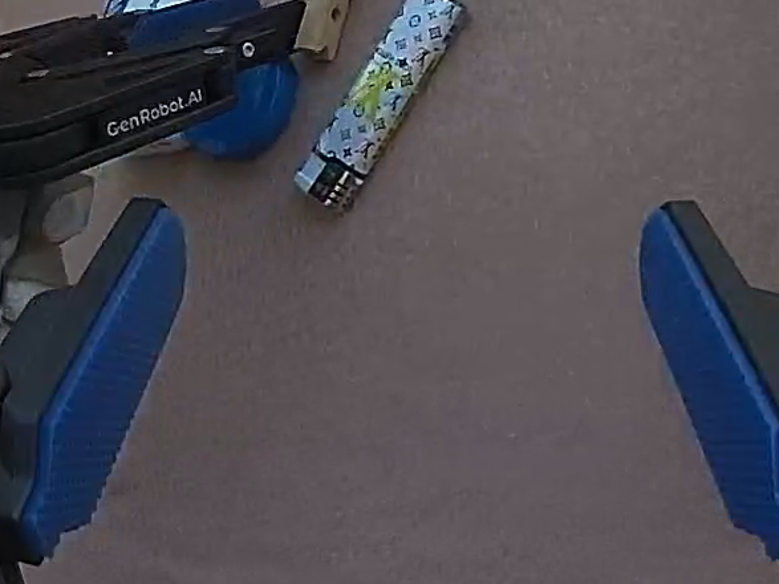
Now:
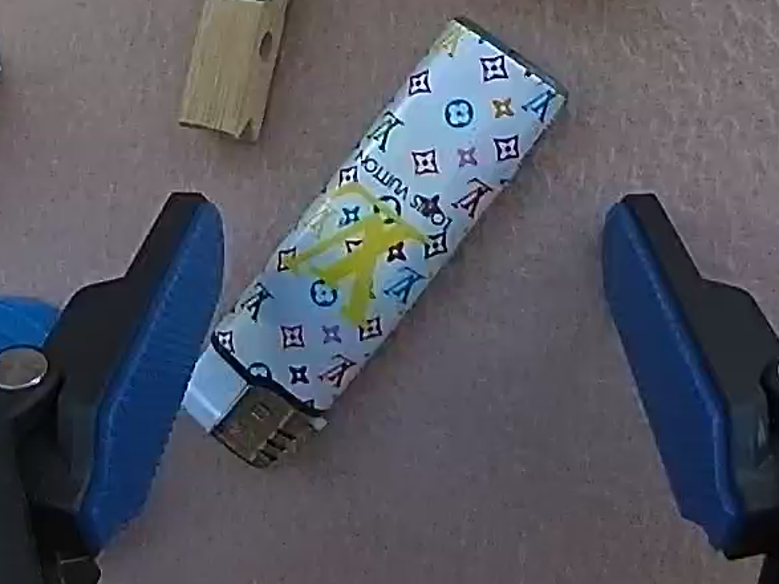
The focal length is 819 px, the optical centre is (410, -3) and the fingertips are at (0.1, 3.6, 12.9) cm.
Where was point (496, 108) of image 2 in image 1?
[430, 15]
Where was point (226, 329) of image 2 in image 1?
[317, 138]
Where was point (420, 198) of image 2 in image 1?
[398, 60]
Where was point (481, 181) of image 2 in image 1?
[424, 48]
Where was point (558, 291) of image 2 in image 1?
[465, 99]
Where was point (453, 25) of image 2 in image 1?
out of view
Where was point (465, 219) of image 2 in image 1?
[419, 67]
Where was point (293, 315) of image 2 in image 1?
[346, 125]
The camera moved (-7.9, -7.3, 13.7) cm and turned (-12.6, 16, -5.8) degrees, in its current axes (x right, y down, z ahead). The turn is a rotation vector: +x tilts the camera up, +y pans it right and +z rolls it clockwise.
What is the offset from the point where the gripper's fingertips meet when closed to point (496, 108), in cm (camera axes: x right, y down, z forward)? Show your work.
In image 1: (430, 15)
Lens distortion: small
Without the rotation = (430, 15) rotated by (12.6, -16, 5.8) degrees = (202, -181)
Shift in x = 202 - 496 = -294 px
Pixels from centre = 202 - 410 = -208 px
Depth = (focal length * move right - pixels from centre * move ahead) / shift = (819 * (-7.9) - (-208) * 13.7) / (-294) = (-6470.1 - (-2849.6)) / (-294) = -3620.5 / (-294) = 12.3 cm
Right of the camera = (x - centre x) * depth / focal length = (496 - 410) * 12.3 / 819 = 1.3 cm
Down from the camera = (y - centre y) * depth / focal length = (108 - (-3)) * 12.3 / 819 = 1.7 cm
From the fingertips = (right, down, depth) - fingertips = (1.3, 1.7, 12.3) - (0.1, 3.6, 12.9) = (1.2, -1.9, -0.6) cm
Between the fingers? no
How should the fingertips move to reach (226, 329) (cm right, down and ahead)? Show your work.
In image 1: (317, 138)
Lens distortion: significant, but it mostly cancels in the depth
Without the rotation = (317, 138) rotated by (12.6, -16, 5.8) degrees = (68, -64)
Shift in y = -64 - 329 = -393 px
Pixels from centre = -64 - (-3) = -61 px
Depth = (focal length * move down - pixels from centre * move ahead) / shift = (819 * (-7.3) - (-61) * 13.7) / (-393) = (-5978.7 - (-835.7)) / (-393) = -5143 / (-393) = 13.1 cm
Right of the camera ≈ -3.2 cm
Down from the camera ≈ 5.8 cm
From the fingertips = (right, down, depth) - fingertips = (-3.2, 5.8, 13.1) - (0.1, 3.6, 12.9) = (-3.3, 2.2, 0.2) cm
Between the fingers? no
